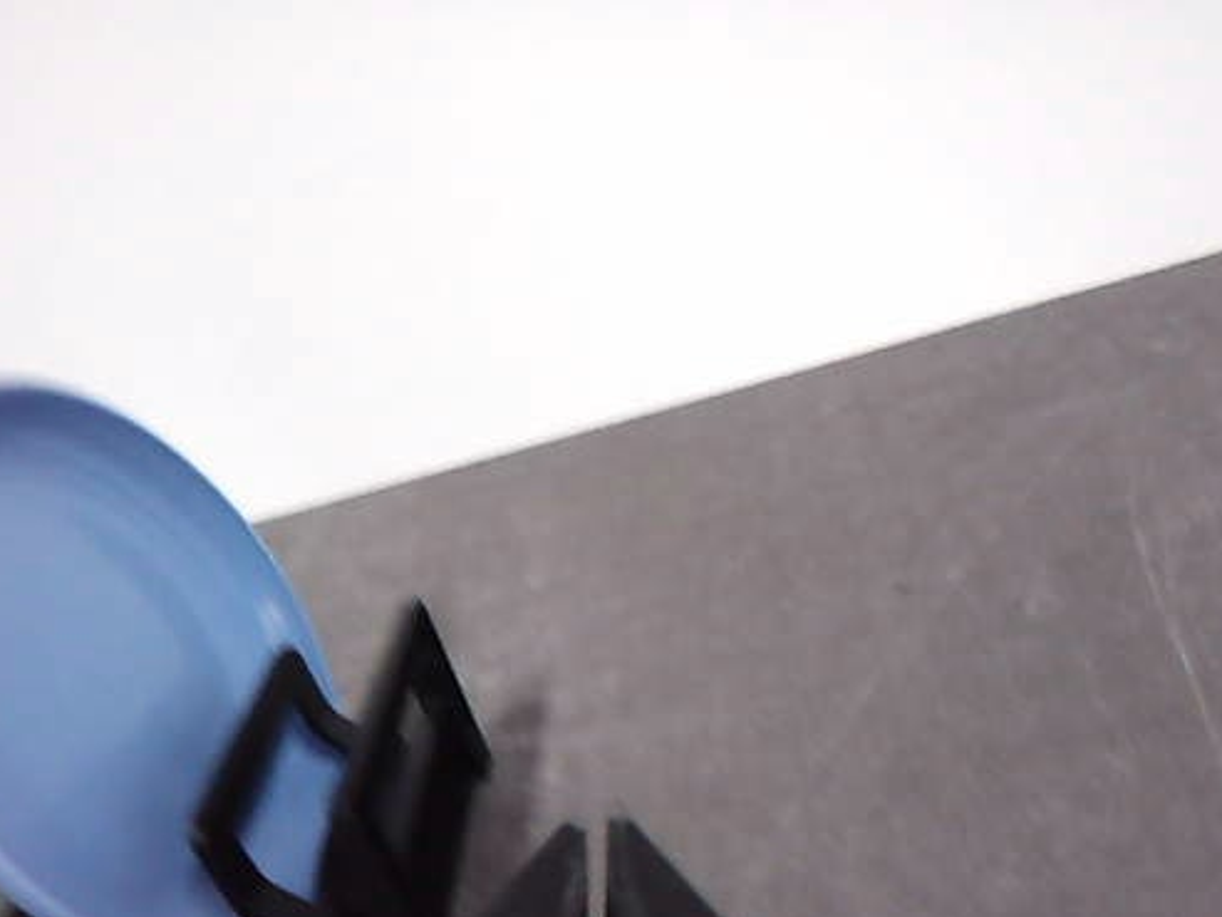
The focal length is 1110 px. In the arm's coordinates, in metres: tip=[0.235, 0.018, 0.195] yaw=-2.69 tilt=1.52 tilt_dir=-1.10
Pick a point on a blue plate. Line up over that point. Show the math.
Blue plate: pixel (78, 672)
Spot straight below the gripper: below the picture
Gap right in the picture ~ -0.191 m
Gap up in the picture ~ 0.224 m
Picture right, in the arm's axes = (cos(yaw), sin(yaw)) = (cos(-2.69), sin(-2.69)) = (-0.900, -0.436)
Picture up, in the arm's axes = (-sin(yaw), cos(yaw)) = (0.436, -0.900)
Move = gap right * picture right + gap up * picture up = -0.191 * (-0.900, -0.436) + 0.224 * (0.436, -0.900) = (0.270, -0.118) m
Target = tip + move = (0.235, 0.018) + (0.270, -0.118) = (0.505, -0.100) m
Length of the move = sqrt(0.270**2 + (-0.118)**2) = 0.295 m
Lined up already (within 0.02 m)? 0.295 >= 0.02, so no
